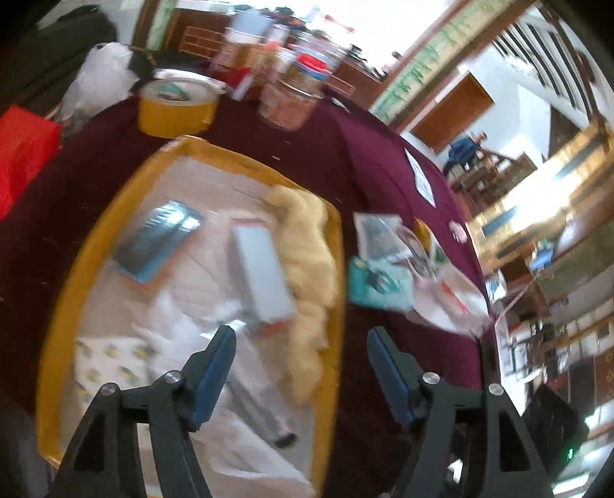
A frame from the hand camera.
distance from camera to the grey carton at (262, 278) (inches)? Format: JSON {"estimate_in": 6.6}
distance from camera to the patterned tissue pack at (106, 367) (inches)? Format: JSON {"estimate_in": 3.7}
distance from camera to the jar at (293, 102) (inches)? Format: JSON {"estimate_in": 13.3}
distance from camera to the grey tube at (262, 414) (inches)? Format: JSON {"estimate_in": 5.1}
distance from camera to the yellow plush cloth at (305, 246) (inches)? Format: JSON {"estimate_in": 8.1}
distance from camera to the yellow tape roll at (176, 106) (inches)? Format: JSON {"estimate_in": 8.8}
